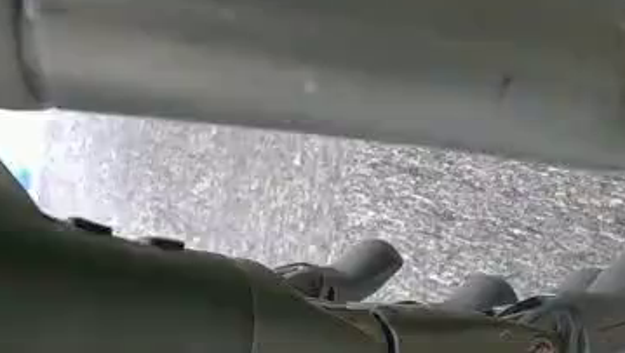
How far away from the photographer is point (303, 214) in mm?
1100

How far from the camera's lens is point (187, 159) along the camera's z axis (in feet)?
4.696

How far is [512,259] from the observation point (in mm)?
748

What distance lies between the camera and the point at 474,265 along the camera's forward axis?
0.800 meters
